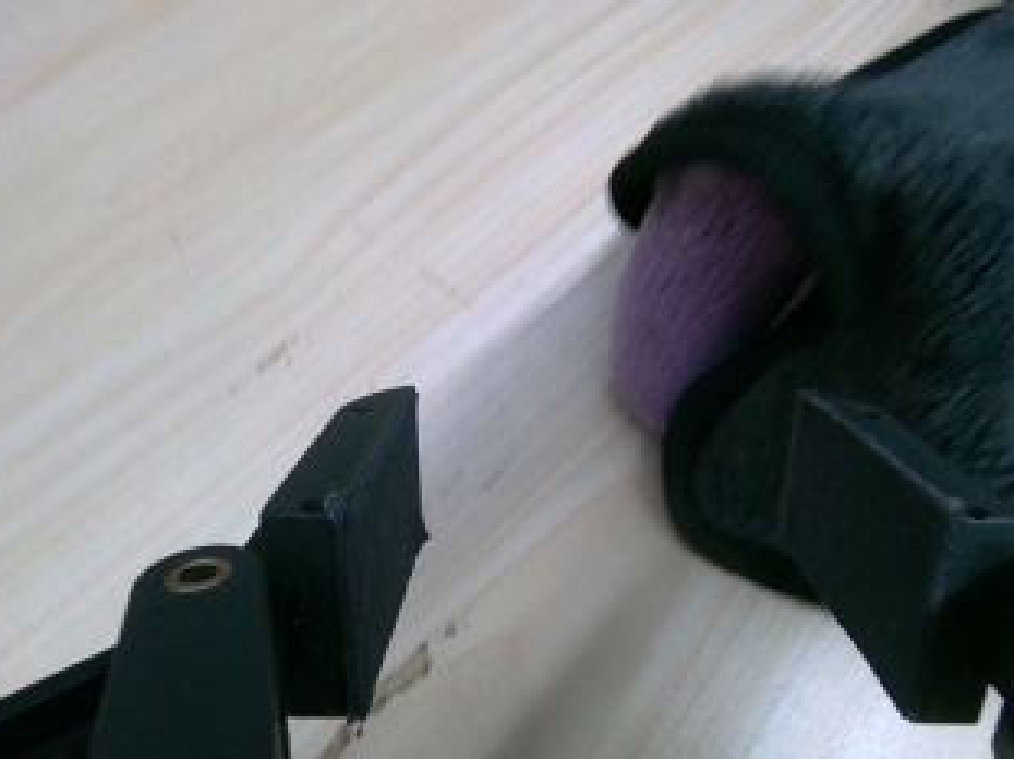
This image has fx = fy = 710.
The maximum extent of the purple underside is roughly 50 mm.
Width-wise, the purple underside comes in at 33 mm.
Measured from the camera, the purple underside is 152 mm away.
